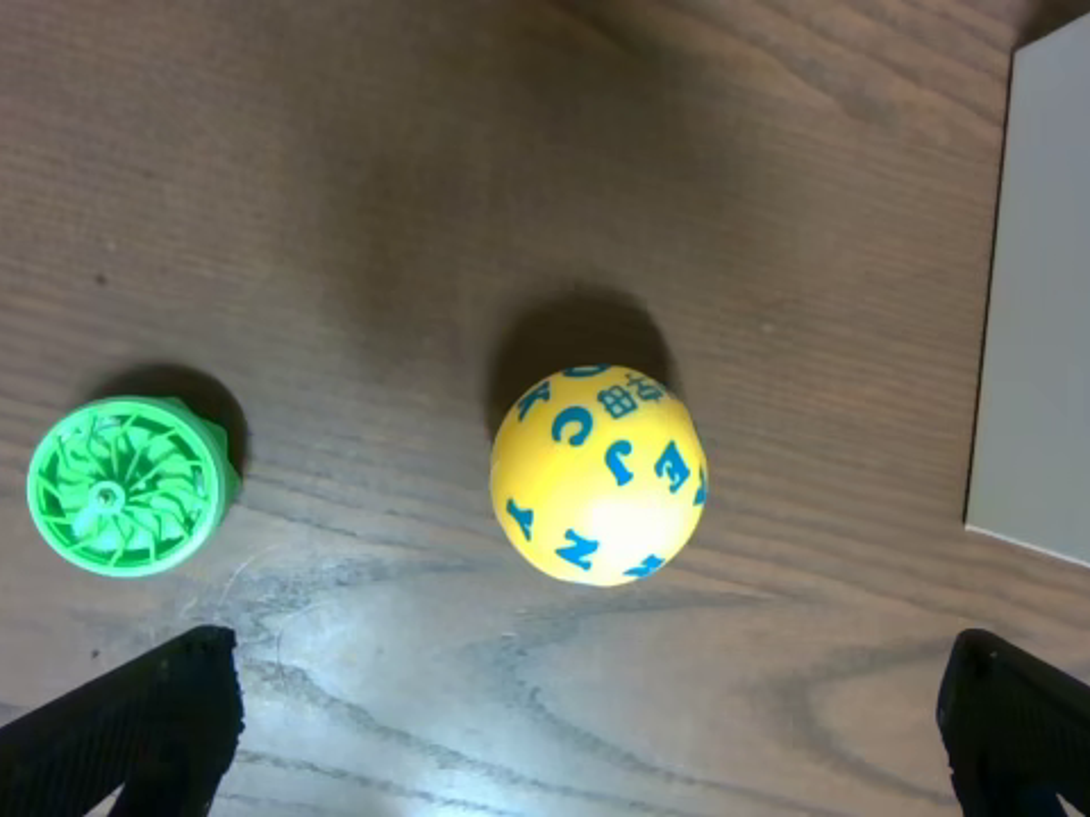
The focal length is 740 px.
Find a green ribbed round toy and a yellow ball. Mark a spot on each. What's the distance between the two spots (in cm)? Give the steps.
Green ribbed round toy: at (132, 479), depth ≈ 20.4 cm
Yellow ball: at (598, 475), depth ≈ 19.5 cm
Difference across the image ≈ 13.0 cm
Depth difference = 20.4 − 19.5 = 0.9 cm
Total distance = √(difference across the image² + depth difference²) = √(13.0² + 0.9²) = 13.0 cm
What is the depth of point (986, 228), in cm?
28.4
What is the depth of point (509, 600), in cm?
25.7
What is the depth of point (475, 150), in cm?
24.4
